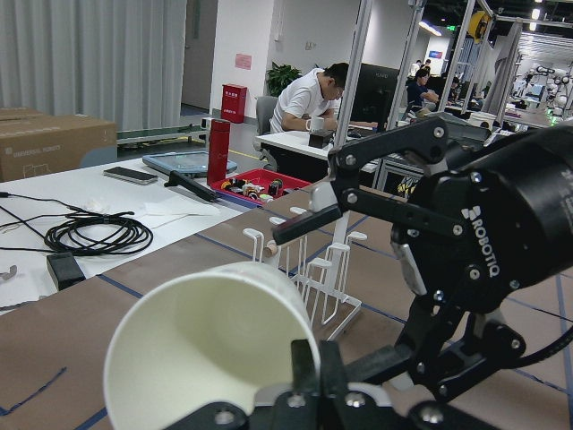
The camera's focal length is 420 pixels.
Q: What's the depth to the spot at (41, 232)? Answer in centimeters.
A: About 95.6 cm.
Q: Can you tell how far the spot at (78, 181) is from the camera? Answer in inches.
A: About 50.7 in.
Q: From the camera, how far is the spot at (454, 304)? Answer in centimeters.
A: About 21.3 cm.
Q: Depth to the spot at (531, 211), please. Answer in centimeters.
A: About 19.6 cm.
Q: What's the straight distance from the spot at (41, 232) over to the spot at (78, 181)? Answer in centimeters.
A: About 37.1 cm.
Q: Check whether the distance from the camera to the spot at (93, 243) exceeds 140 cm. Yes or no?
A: No.
